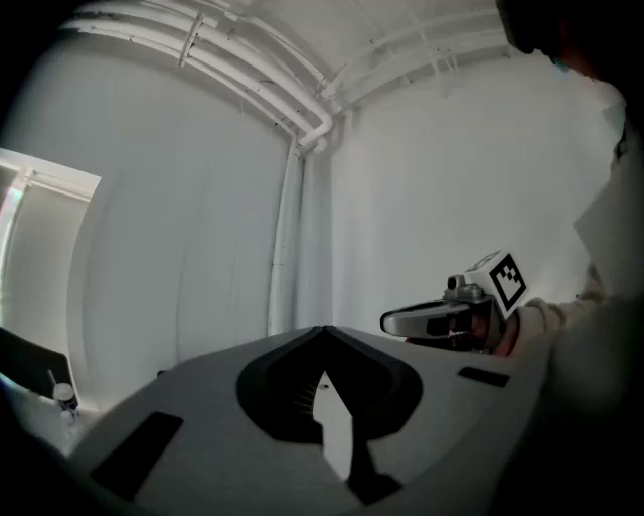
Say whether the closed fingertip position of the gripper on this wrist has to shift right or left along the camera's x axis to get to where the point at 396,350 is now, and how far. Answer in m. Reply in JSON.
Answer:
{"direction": "right", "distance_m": 0.026}

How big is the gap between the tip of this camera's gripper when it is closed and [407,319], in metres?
0.105

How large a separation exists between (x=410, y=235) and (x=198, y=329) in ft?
4.505

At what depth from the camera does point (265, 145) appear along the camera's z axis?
1060 millimetres

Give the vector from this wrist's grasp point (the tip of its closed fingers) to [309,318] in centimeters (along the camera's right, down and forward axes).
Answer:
(-9.8, 38.8, 90.9)

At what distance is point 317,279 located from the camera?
1253mm

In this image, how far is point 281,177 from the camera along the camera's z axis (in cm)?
115.4

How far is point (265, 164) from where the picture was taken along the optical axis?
104.5 cm

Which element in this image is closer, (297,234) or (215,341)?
(215,341)

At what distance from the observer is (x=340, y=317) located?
112.8 cm

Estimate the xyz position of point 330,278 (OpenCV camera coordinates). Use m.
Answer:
(0.069, 0.186, 1.246)

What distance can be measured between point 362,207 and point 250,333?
1234 mm

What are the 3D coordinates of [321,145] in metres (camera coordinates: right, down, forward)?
(-0.007, -1.088, 1.301)

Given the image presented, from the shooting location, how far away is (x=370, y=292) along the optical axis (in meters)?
1.039

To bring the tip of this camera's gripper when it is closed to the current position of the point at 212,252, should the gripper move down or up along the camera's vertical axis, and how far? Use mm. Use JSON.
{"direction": "up", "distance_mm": 74}

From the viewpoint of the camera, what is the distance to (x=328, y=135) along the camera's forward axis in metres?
1.707

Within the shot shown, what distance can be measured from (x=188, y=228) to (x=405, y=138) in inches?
69.81

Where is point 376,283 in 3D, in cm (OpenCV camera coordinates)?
(38.5, 19.4, 102.7)

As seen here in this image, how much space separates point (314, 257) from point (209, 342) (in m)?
0.908

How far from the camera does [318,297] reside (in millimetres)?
1227

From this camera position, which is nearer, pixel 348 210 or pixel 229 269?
pixel 229 269

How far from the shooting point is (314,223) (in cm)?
127.9

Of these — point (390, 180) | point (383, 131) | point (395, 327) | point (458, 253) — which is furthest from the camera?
point (383, 131)

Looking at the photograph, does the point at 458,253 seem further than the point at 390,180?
No

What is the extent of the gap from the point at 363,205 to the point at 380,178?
0.278 metres

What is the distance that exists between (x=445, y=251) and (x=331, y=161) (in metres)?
1.450

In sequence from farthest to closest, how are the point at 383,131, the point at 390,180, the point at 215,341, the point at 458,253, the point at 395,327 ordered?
the point at 383,131 > the point at 390,180 > the point at 458,253 > the point at 215,341 > the point at 395,327
